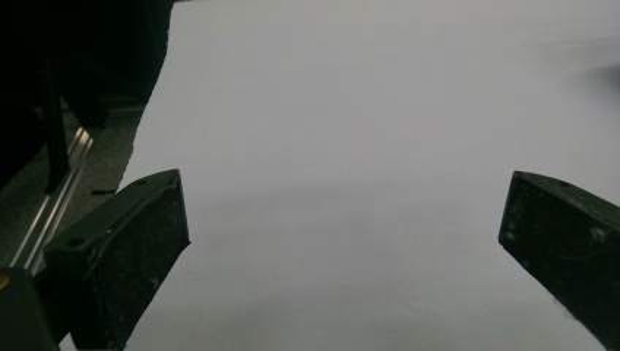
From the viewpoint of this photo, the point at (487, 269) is 14.0 centimetres away.
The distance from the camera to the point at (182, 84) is 24.7 centimetres.
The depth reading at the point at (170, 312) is 13.4 centimetres.
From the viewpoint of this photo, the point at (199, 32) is 30.5 centimetres away.
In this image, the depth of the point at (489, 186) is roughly 17.1 centimetres.
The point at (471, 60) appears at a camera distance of 25.6 centimetres.
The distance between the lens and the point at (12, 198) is 82.0 centimetres.
